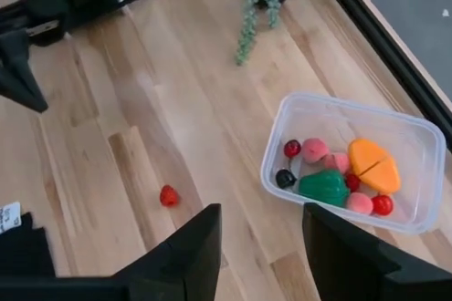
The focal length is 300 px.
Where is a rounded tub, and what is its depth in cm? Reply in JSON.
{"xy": [355, 163], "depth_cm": 35.6}
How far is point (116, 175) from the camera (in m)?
0.405
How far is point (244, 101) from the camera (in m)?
0.427
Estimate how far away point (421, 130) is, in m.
0.315
